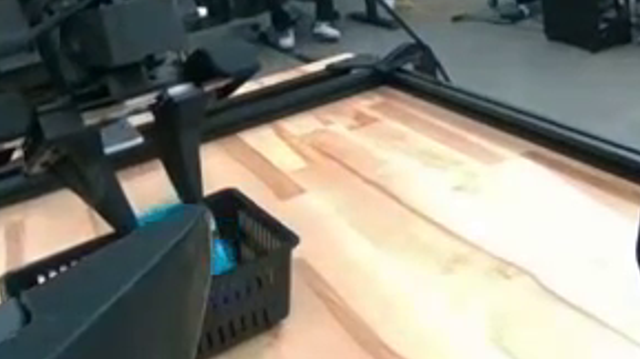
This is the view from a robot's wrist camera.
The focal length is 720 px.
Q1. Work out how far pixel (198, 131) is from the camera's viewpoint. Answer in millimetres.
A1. Approximately 457mm

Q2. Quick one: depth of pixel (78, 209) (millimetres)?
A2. Approximately 681mm

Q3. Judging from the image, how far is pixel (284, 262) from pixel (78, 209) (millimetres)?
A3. Approximately 336mm

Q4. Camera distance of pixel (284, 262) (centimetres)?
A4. Approximately 41.2cm

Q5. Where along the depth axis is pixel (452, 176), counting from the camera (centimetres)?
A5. Approximately 58.8cm

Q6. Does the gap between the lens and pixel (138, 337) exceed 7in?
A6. No

